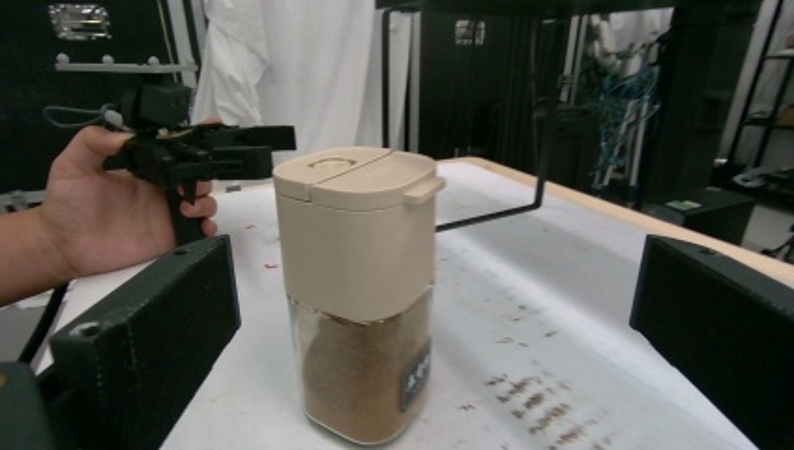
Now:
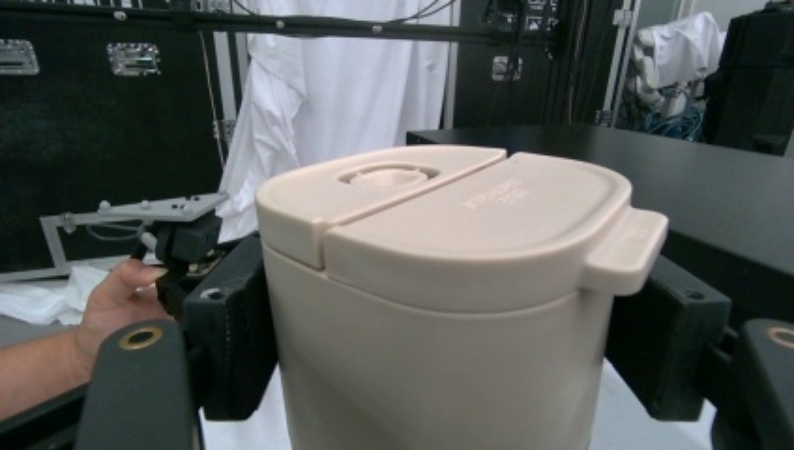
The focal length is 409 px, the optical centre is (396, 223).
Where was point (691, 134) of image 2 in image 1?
[647, 92]
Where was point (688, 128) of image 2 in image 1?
[643, 87]
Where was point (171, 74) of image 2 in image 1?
[122, 37]
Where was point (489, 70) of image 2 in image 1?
[452, 34]
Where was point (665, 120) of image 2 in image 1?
[622, 81]
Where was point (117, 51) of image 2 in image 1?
[60, 13]
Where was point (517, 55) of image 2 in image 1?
[479, 19]
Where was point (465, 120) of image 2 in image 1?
[430, 86]
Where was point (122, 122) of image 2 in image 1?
[72, 91]
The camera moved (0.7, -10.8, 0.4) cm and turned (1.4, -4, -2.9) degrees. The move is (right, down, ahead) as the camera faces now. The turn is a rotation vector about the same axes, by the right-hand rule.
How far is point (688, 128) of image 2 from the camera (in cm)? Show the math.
Same point in image 1: (643, 87)
Lens distortion: small
Without the rotation = (643, 87) rotated by (-1.4, 4, 2.9) degrees = (688, 106)
Shift in y = 106 - 128 = -22 px
Pixels from centre = 106 - 223 = -117 px
Depth = (focal length · move down - pixels from centre · move ahead) / shift = (409 · (-10.8) - (-117) · 0.4) / (-22) = (-4417.2 - (-46.8)) / (-22) = -4370.4 / (-22) = 198.7 cm
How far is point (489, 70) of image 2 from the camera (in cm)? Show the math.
Same point in image 1: (452, 34)
Lens distortion: small
Without the rotation = (452, 34) rotated by (-1.4, 4, 2.9) degrees = (490, 47)
Shift in y = 47 - 70 = -23 px
Pixels from centre = 47 - 223 = -176 px
Depth = (focal length · move down - pixels from centre · move ahead) / shift = (409 · (-10.8) - (-176) · 0.4) / (-23) = (-4417.2 - (-70.4)) / (-23) = -4346.8 / (-23) = 189.0 cm
